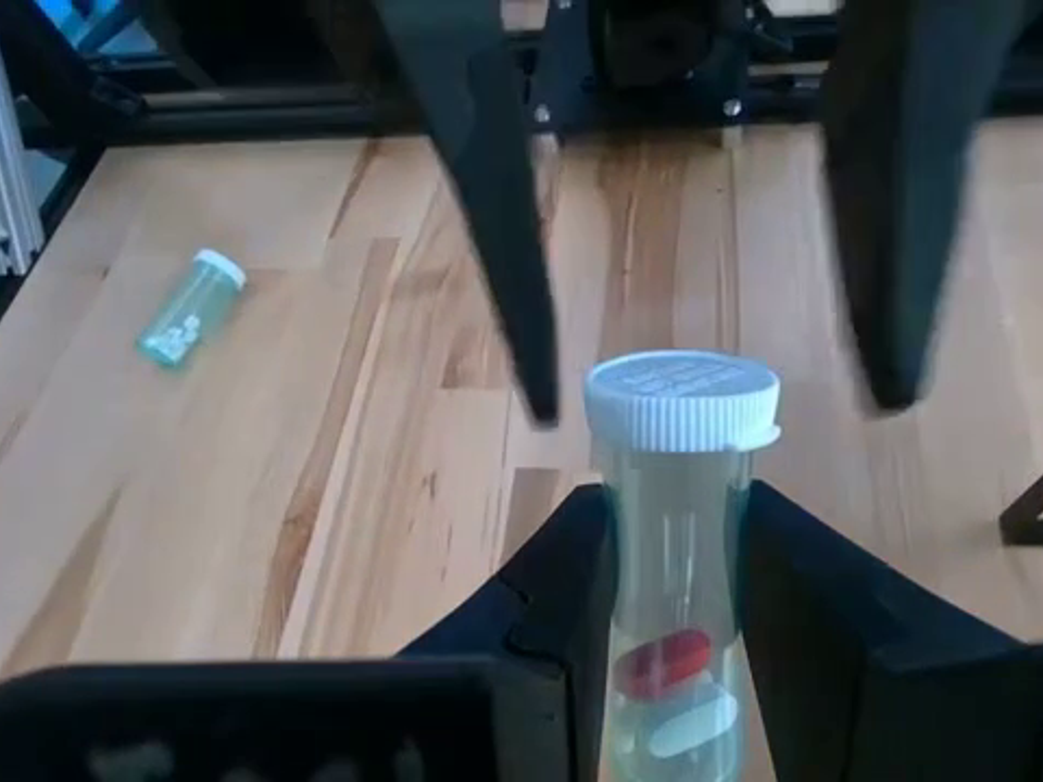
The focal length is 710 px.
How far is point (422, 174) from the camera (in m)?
0.42
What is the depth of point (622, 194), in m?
0.39
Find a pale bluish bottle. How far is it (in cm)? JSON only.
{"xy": [190, 318], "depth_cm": 36.6}
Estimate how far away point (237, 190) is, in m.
0.43
